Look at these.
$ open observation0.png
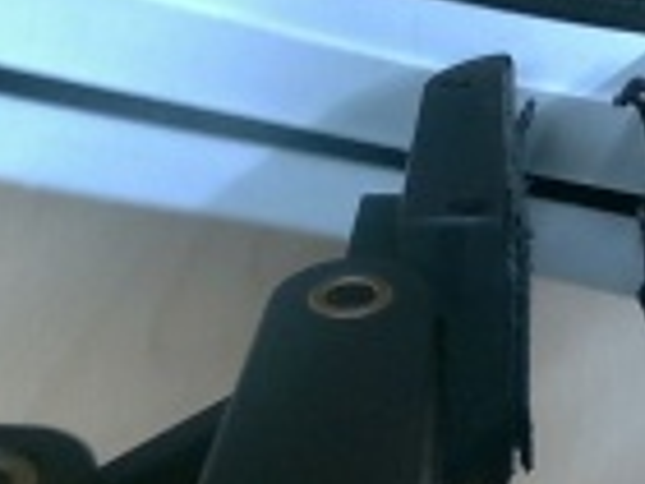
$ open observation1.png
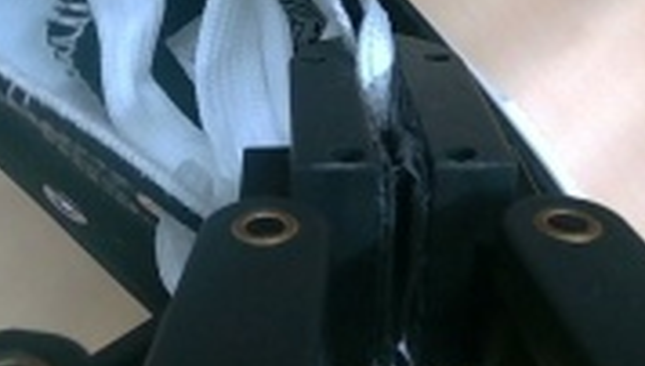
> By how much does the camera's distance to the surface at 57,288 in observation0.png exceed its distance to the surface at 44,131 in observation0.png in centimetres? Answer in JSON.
{"result_cm": 6.3}
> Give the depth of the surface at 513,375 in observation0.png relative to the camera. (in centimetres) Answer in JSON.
{"result_cm": 8.2}
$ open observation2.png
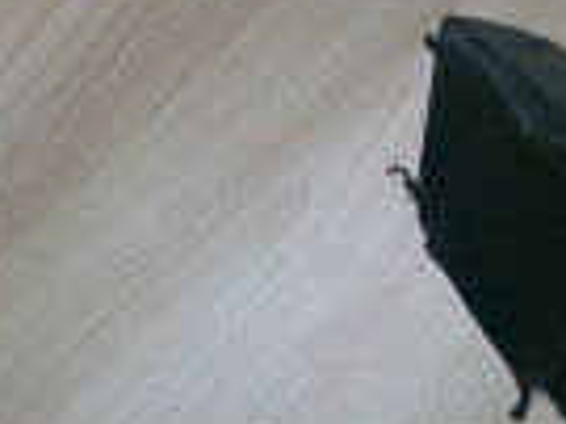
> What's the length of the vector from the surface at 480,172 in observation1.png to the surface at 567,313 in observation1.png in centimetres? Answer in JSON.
{"result_cm": 2.2}
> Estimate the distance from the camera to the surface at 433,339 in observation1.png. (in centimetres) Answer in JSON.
{"result_cm": 9.2}
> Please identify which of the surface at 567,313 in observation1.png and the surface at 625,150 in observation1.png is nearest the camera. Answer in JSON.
{"result": "surface at 567,313 in observation1.png"}
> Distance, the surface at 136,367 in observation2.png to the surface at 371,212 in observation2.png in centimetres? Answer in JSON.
{"result_cm": 8.6}
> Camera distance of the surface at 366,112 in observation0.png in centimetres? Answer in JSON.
{"result_cm": 11.7}
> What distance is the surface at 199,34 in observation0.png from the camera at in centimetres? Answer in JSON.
{"result_cm": 11.8}
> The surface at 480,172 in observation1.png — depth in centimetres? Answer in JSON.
{"result_cm": 8.5}
